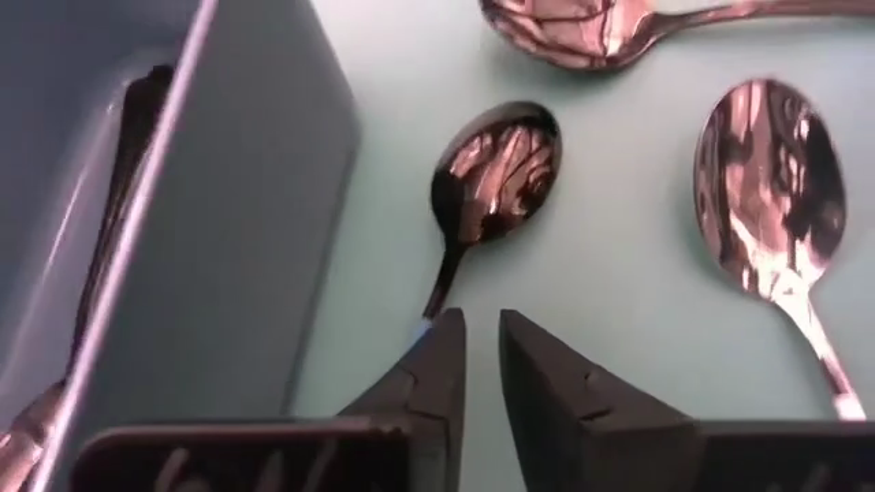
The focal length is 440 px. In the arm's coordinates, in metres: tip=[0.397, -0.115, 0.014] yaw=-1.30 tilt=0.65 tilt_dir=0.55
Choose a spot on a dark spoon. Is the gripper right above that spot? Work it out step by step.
Dark spoon: pixel (488, 178)
Spot straight below the gripper: (491, 334)
Offset right in the picture ≈ 0.002 m
Offset up in the picture ≈ 0.042 m
Picture right, in the arm's axes = (cos(yaw), sin(yaw)) = (cos(-1.30), sin(-1.30)) = (0.267, -0.964)
Picture up, in the arm's axes = (-sin(yaw), cos(yaw)) = (0.964, 0.267)
Move = offset right · picture right + offset up · picture up = 0.002 · (0.267, -0.964) + 0.042 · (0.964, 0.267) = (0.041, 0.009) m
New position = tip + move = (0.397, -0.115) + (0.041, 0.009) = (0.438, -0.106) m
Distance to move = √(0.041² + 0.009²) = 0.042 m
Lined up (within 0.02 m)? 0.042 ≥ 0.02, so no
